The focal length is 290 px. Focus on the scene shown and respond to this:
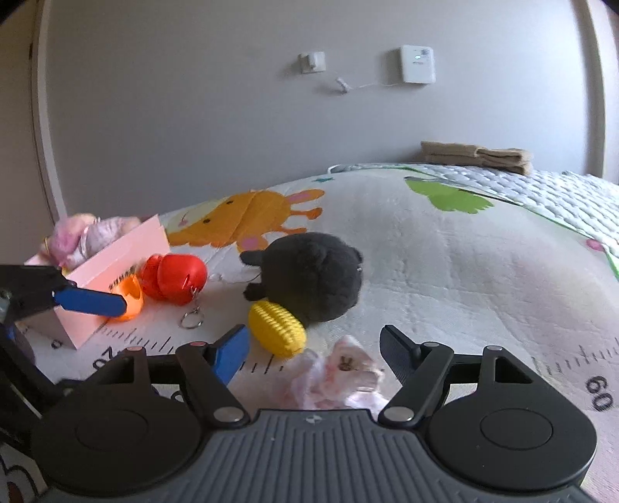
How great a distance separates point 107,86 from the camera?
2.981ft

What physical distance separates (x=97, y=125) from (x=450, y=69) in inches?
63.44

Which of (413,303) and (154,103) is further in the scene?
(154,103)

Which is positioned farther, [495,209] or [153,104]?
[153,104]

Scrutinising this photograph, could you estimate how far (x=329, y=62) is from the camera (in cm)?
89.7

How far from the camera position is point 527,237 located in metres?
0.286

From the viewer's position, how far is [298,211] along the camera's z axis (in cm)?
42.7

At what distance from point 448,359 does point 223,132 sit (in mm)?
1178

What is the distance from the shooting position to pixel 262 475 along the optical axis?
0.038 meters

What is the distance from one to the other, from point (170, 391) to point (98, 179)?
1481mm

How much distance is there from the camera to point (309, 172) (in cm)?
110.2

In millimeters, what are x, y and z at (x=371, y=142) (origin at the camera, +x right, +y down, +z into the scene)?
(219, -456, 1033)

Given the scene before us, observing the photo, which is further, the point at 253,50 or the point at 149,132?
the point at 149,132

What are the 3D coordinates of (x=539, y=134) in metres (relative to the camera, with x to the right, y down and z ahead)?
(1.030, -0.581, 0.917)

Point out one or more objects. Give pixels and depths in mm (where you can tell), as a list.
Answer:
- red plastic duck keychain (173, 279): 251 mm
- crumpled pink printed cloth (341, 377)
- black plush ball animal (310, 281): 199 mm
- pink cardboard box (115, 263): 268 mm
- cartoon-printed play mat (464, 271): 252 mm
- yellow ribbed plastic corn toy (276, 329): 189 mm

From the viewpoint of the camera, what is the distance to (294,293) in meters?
0.204

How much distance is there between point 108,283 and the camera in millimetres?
255

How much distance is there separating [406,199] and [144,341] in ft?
1.212
